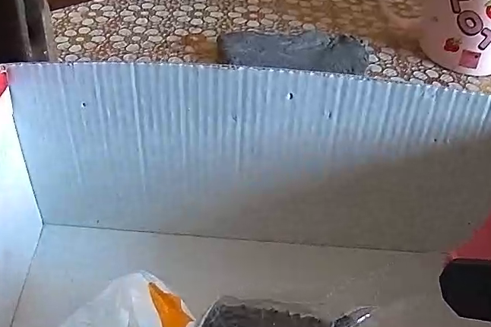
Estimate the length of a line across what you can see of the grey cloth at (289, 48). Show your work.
True size ≈ 11.7 cm
Edge pixels: (217, 43), (368, 55)
Apparent size = √((368 - 217)² + (55 - 43)²) = 151 px
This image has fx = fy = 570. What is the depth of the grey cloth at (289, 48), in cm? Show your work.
Distance from the camera = focal length × true size / apparent size = 570 × 11.7 / 151 = 44.2 cm
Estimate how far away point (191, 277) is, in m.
0.288
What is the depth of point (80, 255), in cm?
29.2
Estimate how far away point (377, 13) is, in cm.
49.9
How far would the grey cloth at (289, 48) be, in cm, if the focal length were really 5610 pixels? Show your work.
Distance from the camera = focal length × true size / apparent size = 5610 × 11.7 / 151 = 434.7 cm
